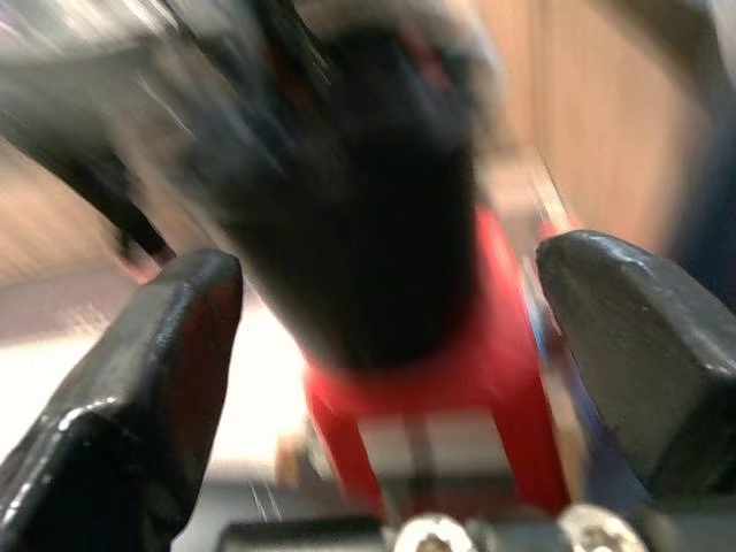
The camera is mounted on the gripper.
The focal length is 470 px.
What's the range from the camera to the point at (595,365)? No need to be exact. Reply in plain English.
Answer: Approximately 83 mm.
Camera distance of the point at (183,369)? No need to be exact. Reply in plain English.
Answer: Estimated at 66 mm.
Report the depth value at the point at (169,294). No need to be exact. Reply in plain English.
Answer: About 71 mm.
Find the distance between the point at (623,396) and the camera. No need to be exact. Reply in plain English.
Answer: It's roughly 75 mm from the lens.
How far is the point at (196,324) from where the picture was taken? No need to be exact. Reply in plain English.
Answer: Maybe 71 mm.
